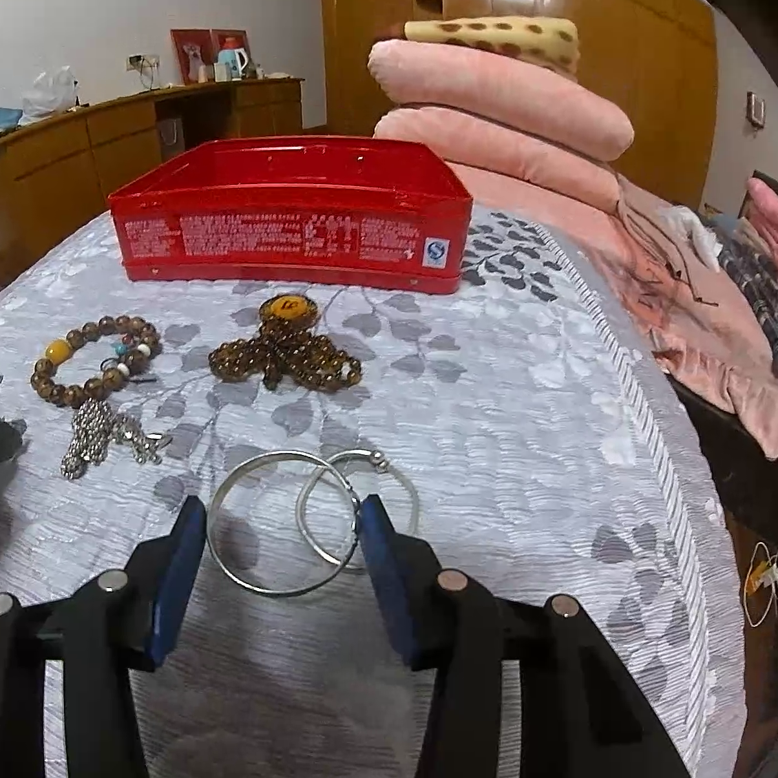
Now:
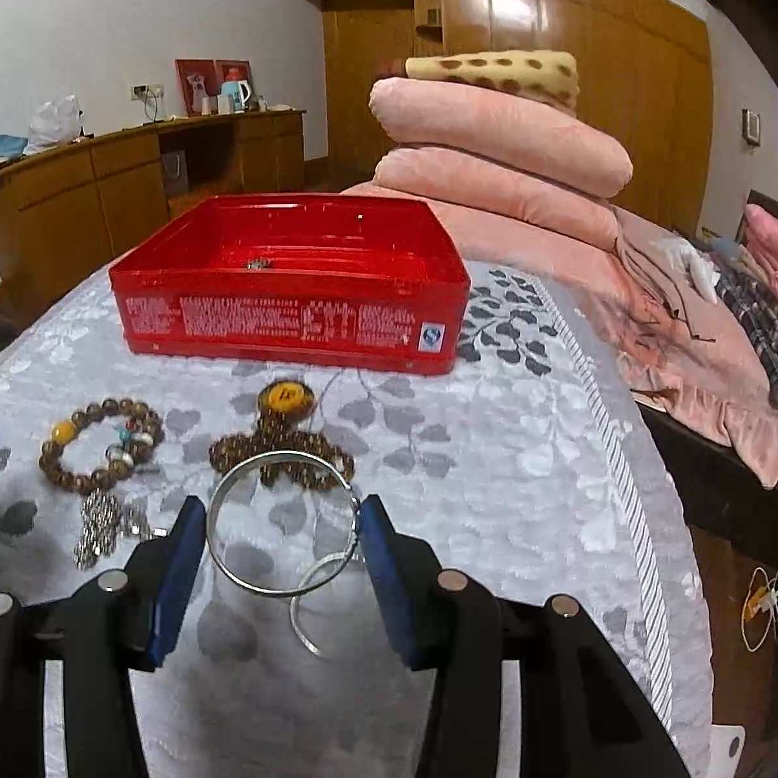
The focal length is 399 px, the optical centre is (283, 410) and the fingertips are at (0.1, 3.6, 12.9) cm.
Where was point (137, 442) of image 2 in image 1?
[133, 352]
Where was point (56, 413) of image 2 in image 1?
[51, 338]
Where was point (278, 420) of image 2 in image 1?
[281, 325]
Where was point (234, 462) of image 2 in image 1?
[235, 366]
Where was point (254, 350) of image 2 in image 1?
[256, 268]
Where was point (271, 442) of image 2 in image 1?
[274, 344]
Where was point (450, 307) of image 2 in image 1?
[453, 223]
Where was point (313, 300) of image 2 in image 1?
[314, 214]
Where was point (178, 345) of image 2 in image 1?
[178, 268]
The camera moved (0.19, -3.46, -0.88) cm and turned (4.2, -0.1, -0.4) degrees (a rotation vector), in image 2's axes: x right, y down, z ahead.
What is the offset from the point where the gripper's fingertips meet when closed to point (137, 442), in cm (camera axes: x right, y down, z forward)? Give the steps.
Same point in image 1: (133, 352)
Lens distortion: too large to triangulate
Estimated depth ≈ 21.3 cm
Right of the camera ≈ -8.2 cm
Down from the camera ≈ 1.8 cm
From the fingertips = (right, down, depth) - fingertips = (-8.2, 1.8, 21.3) - (0.1, 3.6, 12.9) = (-8.3, -1.8, 8.4) cm
Is that point where the fingertips would close? no
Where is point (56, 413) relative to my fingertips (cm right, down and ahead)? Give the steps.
Same point in image 1: (51, 338)
Lens distortion: too large to triangulate
Estimated depth ≈ 24.6 cm
Right of the camera ≈ -15.9 cm
Down from the camera ≈ 0.3 cm
From the fingertips = (right, down, depth) - fingertips = (-15.9, 0.3, 24.6) - (0.1, 3.6, 12.9) = (-16.0, -3.3, 11.7) cm
Is that point where the fingertips would close? no
